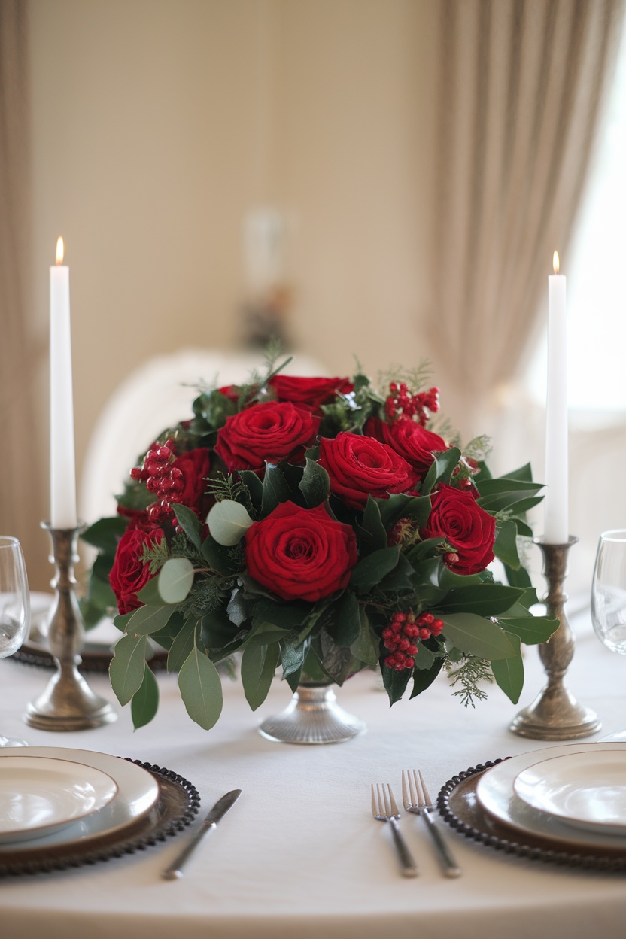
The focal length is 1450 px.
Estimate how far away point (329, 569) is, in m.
0.993
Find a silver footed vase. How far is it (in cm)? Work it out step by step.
Pixel: (313, 718)
Opposite edges: (261, 724), (361, 720)
Size in the image = sqrt((361 - 261)**2 + (724 - 720)**2) = 100 px
Real size ~ 7.9 cm
Distance = focal length * real size / size in the image = 1450 * 7.9 / 100 = 114.5 cm
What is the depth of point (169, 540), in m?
1.092
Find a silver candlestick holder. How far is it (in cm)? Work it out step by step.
Pixel: (65, 651)
Opposite edges: (63, 530), (68, 729)
Size in the image = sqrt((68 - 63)**2 + (729 - 530)**2) = 199 px
Real size ~ 16.4 cm
Distance = focal length * real size / size in the image = 1450 * 16.4 / 199 = 119.5 cm
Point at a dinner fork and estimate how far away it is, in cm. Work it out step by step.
Pixel: (424, 809)
Opposite edges: (402, 770), (455, 876)
Size in the image = sqrt((455 - 402)**2 + (876 - 770)**2) = 119 px
Real size ~ 8.0 cm
Distance = focal length * real size / size in the image = 1450 * 8.0 / 119 = 97.5 cm
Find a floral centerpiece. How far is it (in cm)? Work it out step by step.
Pixel: (315, 546)
Opposite edges: (98, 557), (530, 535)
Size in the image = sqrt((530 - 98)**2 + (557 - 535)**2) = 433 px
Real size ~ 31.2 cm
Distance = focal length * real size / size in the image = 1450 * 31.2 / 433 = 104.5 cm
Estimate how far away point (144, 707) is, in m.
1.119
